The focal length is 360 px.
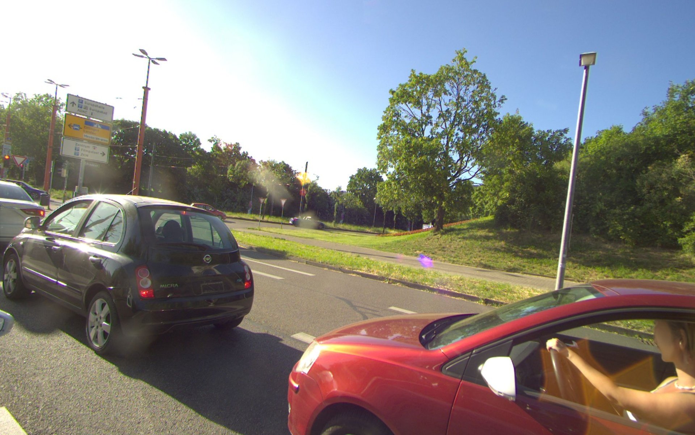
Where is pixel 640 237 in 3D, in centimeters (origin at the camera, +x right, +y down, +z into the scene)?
(1348, 45, 1650)

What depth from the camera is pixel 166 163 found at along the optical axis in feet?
208

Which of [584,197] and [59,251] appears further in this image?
[584,197]

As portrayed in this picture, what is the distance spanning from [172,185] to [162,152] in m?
7.97

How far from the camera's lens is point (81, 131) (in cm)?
1992

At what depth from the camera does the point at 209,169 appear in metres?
72.6

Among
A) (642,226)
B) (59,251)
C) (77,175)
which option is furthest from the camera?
(77,175)

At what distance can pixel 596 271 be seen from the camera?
15044 millimetres

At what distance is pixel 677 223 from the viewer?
15773 mm

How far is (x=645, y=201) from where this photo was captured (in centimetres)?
1729

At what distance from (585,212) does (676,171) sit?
3.88 meters

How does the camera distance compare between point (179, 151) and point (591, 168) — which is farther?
point (179, 151)

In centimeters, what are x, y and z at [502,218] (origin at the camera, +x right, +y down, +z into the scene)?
(961, -52, 2236)

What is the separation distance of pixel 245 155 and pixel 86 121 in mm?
56859

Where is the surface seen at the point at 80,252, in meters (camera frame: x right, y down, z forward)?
(-2.84, 0.25, 3.78)

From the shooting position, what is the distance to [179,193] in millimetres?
69048

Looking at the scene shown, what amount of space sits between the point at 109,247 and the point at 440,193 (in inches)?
766

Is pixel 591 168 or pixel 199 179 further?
pixel 199 179

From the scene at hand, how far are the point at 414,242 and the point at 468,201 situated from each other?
4953 millimetres

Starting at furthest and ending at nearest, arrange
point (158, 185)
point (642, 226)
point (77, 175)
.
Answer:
point (158, 185), point (77, 175), point (642, 226)

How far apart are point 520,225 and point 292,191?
59414 millimetres

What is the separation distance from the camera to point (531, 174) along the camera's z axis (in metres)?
20.0

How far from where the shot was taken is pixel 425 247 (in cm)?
2193
